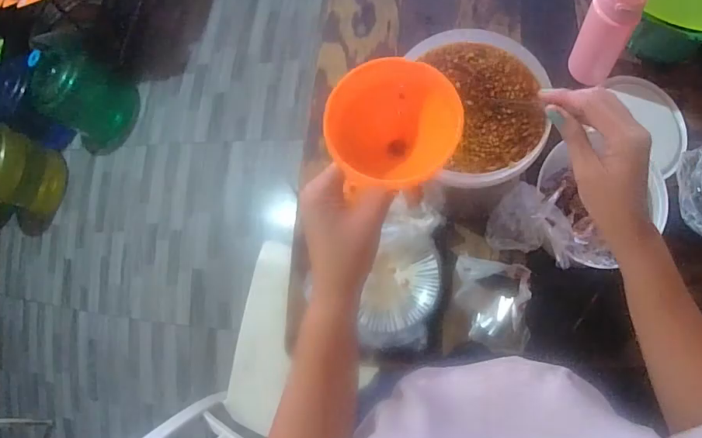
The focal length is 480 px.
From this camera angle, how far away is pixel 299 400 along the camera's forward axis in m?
0.346

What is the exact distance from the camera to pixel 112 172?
1571 mm

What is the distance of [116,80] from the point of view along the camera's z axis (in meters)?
1.536

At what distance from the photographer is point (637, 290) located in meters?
0.312

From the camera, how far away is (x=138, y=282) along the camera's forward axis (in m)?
1.456

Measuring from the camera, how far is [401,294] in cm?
61.4

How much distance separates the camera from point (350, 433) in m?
0.368

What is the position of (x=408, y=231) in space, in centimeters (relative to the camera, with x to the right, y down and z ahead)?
(7.5, 1.6, 61.6)

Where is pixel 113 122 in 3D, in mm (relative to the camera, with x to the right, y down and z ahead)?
(-865, -329, 1540)

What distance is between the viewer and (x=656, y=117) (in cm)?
59.9

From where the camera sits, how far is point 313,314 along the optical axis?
0.343 m

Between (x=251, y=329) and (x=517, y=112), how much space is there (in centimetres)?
73.1

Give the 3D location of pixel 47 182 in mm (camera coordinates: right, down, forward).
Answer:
(-1192, -122, 1581)
